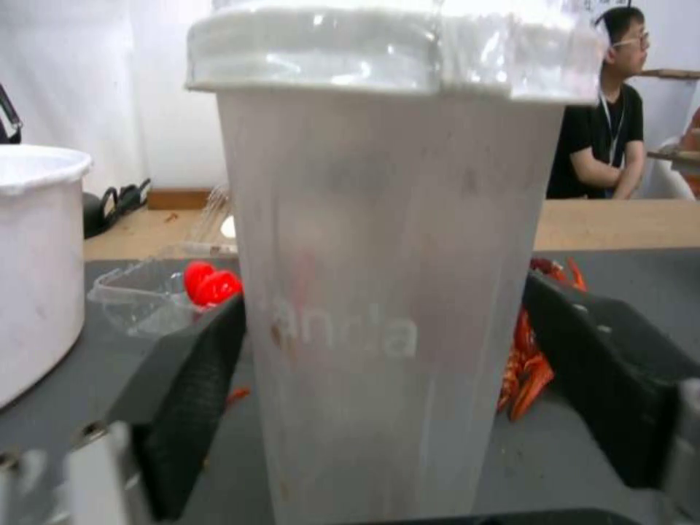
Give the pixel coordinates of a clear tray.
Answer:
(146, 295)

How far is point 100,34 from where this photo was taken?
0.505 meters

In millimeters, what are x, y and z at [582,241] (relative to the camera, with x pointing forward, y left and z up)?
(445, -297, 25)

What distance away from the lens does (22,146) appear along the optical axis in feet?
0.919

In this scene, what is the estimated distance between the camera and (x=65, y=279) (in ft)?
0.732

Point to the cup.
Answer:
(386, 292)

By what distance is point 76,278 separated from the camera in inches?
9.31

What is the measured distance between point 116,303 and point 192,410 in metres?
0.197

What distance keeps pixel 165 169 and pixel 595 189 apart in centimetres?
194.6

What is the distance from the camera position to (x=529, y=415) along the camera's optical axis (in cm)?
20.3

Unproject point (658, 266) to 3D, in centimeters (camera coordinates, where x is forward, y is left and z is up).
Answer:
(37.1, -32.8, 0.1)

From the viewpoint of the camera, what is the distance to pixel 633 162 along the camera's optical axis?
1729mm

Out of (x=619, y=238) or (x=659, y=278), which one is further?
(x=619, y=238)

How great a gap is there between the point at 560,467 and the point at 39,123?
71.2 cm

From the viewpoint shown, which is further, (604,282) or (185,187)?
(185,187)

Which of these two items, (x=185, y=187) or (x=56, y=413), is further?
(x=185, y=187)

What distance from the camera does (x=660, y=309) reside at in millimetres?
298

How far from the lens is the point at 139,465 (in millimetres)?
73

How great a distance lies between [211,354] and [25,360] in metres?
0.182
